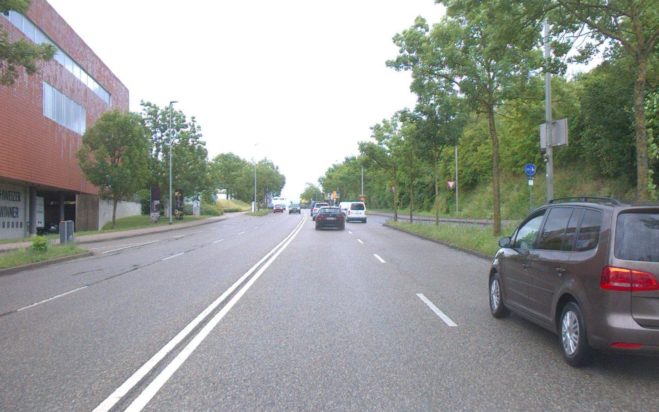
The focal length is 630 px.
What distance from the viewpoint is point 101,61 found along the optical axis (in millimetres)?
66535

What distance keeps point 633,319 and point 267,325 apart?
441 cm

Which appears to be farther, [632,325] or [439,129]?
[439,129]

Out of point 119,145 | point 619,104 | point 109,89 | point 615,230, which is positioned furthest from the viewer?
point 109,89

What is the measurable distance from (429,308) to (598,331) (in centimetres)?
379

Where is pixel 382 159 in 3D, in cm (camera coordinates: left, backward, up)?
(-422, -4984, 350)

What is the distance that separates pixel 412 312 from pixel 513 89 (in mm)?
12441

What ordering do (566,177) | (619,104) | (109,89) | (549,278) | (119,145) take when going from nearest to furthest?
(549,278) → (619,104) → (566,177) → (119,145) → (109,89)

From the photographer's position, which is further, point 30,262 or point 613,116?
point 613,116

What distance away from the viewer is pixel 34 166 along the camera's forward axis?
151ft

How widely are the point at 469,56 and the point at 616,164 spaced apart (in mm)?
16748

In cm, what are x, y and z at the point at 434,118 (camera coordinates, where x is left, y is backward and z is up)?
(-522, -3105, 411)

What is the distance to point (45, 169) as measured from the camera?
48.2 m

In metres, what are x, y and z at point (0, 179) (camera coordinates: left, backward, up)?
(22.23, -42.77, 1.67)

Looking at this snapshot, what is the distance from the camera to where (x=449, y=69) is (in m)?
23.0

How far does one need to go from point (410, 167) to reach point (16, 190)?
30137 mm

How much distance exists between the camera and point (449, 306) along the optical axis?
9.79 meters

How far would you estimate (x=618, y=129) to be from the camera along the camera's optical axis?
99.7ft

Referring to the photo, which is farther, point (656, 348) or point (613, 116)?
point (613, 116)

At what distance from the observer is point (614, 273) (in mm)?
5511

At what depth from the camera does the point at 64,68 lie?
53.3m

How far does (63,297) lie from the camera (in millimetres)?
11099

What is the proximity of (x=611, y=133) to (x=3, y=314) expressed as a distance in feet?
103
